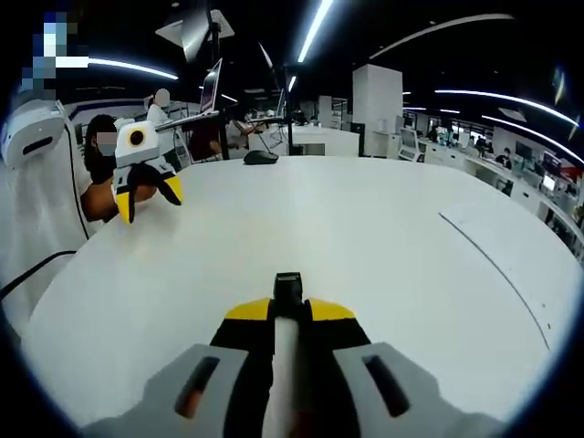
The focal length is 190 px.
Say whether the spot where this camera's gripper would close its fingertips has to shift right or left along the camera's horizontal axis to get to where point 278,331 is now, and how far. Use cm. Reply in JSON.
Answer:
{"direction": "left", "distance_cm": 2.0}

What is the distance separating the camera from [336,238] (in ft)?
0.67

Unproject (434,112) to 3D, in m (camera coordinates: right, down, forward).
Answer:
(4.139, -3.046, 3.788)

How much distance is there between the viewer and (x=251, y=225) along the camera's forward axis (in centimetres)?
23.0

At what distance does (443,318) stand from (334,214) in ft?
0.60

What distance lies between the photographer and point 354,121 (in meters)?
4.74

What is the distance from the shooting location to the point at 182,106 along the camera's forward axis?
473.5 cm

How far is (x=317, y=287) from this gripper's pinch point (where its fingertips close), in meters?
0.02

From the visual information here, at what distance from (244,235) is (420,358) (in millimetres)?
202

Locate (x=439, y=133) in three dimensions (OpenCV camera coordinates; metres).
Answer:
(3.632, -2.074, 3.363)

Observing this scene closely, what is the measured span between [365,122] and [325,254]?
4.96 m

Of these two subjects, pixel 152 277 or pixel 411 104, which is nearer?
pixel 152 277

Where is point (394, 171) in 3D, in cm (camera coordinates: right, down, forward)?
(29.1, -13.2, 47.8)

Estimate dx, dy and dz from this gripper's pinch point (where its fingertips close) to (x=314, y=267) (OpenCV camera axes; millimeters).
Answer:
(9, -12, 36)

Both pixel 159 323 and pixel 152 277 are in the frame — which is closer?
pixel 159 323

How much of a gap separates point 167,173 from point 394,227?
0.31 metres

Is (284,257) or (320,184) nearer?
(284,257)

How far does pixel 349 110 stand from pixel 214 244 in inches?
241.17

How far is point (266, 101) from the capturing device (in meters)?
5.04

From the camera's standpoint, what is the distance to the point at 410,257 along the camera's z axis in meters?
0.17

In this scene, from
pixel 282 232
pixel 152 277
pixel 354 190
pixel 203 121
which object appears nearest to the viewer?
pixel 152 277

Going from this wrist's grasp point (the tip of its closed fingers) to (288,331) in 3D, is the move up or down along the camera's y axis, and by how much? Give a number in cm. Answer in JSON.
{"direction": "down", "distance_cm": 1.9}

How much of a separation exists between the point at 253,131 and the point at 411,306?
208.6 centimetres

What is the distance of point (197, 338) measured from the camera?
100 mm

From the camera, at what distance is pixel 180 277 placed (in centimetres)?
15.0

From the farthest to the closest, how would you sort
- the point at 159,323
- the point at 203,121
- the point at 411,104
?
the point at 411,104
the point at 203,121
the point at 159,323

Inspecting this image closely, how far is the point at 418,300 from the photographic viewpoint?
11.9cm
